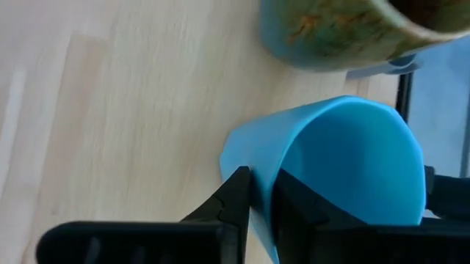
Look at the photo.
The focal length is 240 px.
Q: Hey, is the light blue mug within 0.1 m of your fingertips right now? (yes/no)
A: Yes
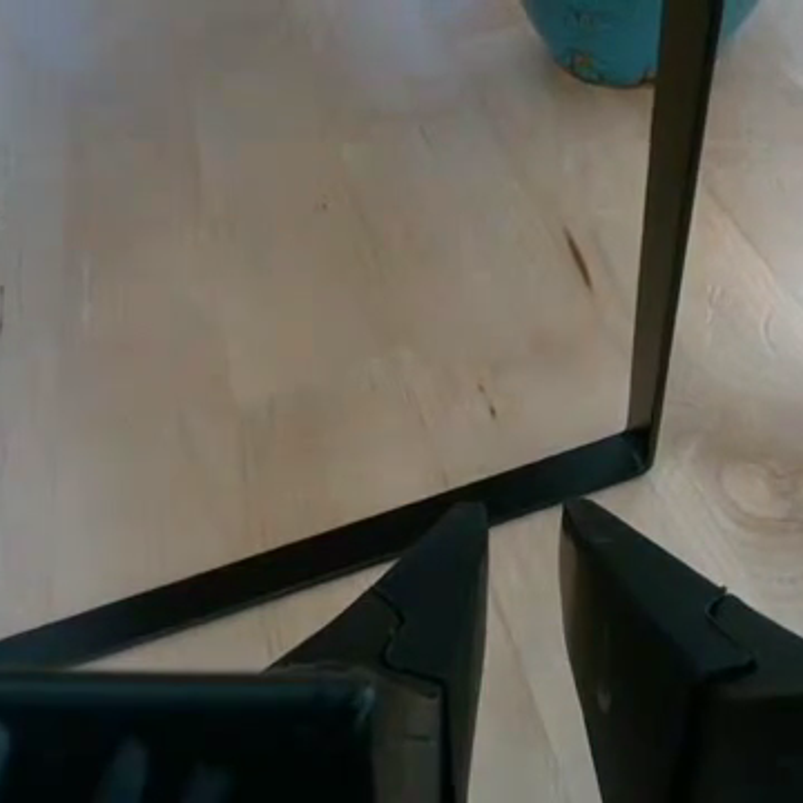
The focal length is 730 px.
Q: Hey, is the light blue mug within 0.3 m of your fingertips right now? (yes/no)
A: Yes
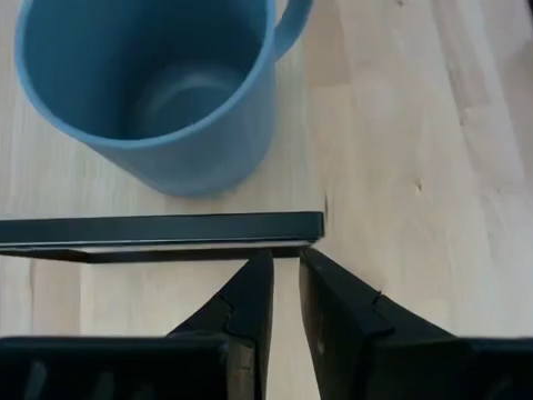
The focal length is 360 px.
Q: Hey, is the grey-blue mug within 0.25 m of your fingertips right now? (yes/no)
A: Yes
